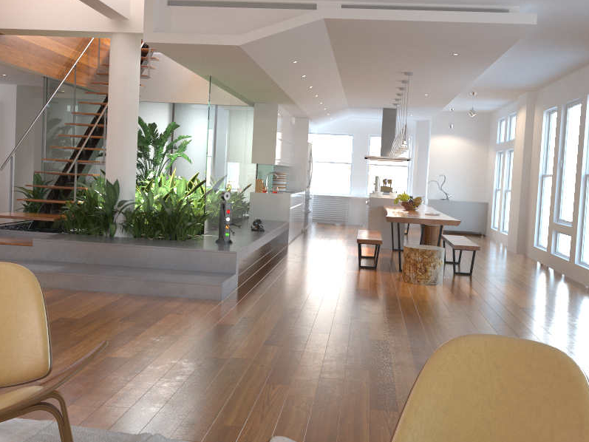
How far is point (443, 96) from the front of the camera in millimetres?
10557

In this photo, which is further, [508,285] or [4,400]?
[508,285]

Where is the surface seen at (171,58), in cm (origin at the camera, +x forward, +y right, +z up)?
(665, -125, 166)

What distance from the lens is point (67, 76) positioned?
29.9ft

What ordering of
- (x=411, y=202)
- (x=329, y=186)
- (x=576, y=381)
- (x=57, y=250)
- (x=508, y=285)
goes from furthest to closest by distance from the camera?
(x=329, y=186) → (x=411, y=202) → (x=508, y=285) → (x=57, y=250) → (x=576, y=381)

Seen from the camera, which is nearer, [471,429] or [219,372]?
[471,429]

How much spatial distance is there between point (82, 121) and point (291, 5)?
5.20m

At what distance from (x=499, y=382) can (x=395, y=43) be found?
209 inches

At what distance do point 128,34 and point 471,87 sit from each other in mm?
5913

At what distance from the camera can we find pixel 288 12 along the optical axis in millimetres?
5835

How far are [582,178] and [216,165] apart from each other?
4.62 meters

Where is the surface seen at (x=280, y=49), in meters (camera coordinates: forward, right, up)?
(6.37, -0.14, 1.68)

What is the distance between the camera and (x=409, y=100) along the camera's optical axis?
1130 cm

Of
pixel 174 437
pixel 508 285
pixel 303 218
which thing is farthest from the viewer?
pixel 303 218

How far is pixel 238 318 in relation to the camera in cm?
518

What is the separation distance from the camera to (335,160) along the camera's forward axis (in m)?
15.8

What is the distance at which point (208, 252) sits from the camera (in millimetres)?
6449

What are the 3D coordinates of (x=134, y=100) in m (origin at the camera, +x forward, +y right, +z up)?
(7.18, -1.75, 1.32)

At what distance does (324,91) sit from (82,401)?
7445 mm

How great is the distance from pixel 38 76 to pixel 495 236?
9.13 meters

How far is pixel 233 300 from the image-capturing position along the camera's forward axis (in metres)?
5.89

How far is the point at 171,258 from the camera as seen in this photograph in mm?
6493
